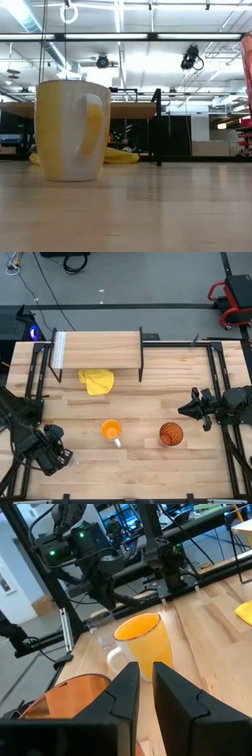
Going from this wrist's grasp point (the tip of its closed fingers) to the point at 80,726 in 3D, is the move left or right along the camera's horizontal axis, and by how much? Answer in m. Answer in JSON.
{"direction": "left", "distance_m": 0.018}

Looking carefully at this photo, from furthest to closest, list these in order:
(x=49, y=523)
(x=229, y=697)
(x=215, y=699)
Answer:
(x=49, y=523) → (x=229, y=697) → (x=215, y=699)

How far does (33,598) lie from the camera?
5062 millimetres

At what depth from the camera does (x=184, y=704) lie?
0.067 m

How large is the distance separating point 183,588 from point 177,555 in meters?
0.101

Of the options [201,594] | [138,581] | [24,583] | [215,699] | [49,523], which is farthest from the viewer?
[24,583]

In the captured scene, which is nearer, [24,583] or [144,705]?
[144,705]

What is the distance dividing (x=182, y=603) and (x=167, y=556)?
5.92 inches

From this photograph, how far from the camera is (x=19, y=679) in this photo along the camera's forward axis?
2.745m

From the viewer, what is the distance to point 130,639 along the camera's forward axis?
13.96 inches

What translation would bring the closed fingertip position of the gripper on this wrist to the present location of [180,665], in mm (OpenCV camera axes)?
(88, 45, 306)

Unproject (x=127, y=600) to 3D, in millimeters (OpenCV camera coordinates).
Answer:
(3, -94, 740)

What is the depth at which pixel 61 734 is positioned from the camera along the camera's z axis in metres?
0.036

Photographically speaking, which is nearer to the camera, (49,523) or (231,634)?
(231,634)

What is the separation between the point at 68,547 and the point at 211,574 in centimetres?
44.9

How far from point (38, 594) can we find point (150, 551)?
4.978 m

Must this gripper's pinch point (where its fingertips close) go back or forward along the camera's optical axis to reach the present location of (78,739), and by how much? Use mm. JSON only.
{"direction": "back", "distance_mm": 73}

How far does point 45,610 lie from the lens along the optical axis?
4991 millimetres

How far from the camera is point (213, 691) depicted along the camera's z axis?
0.329 meters

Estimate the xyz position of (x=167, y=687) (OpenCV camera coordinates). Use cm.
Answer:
(1.5, 2.1, 8.2)

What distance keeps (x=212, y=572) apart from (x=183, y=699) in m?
0.729

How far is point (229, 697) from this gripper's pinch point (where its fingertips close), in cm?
25.0

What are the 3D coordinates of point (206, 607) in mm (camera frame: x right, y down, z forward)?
(203, -57, 572)

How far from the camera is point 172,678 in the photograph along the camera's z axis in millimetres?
86

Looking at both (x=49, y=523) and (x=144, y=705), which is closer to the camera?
(x=144, y=705)

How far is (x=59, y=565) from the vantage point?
0.519m

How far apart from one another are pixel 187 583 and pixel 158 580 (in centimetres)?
14.9
